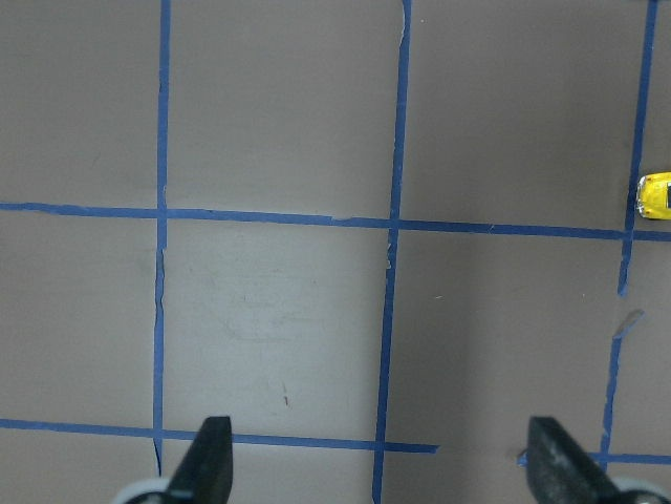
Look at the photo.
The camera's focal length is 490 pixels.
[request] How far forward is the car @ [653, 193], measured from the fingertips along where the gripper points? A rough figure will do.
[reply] About 13 inches.
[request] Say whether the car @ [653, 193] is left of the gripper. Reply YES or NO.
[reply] NO.
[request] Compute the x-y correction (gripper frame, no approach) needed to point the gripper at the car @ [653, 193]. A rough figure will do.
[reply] 11 inches right / 3 inches up.
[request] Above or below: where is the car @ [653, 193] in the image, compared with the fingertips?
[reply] Above.
